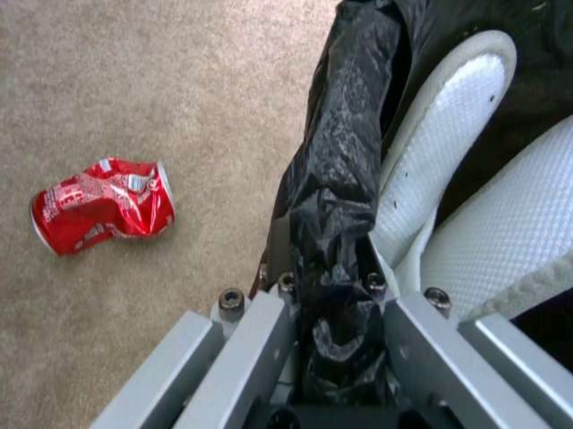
How far is the point at (x=247, y=201) beyond the point at (x=523, y=89) as seen from the camera?

217 millimetres.

Tell me the distance from the viewpoint to the crushed red can @ (x=102, y=205).

300 millimetres.

From where this photo was taken, how far away is the point at (x=125, y=153)?

368 millimetres.

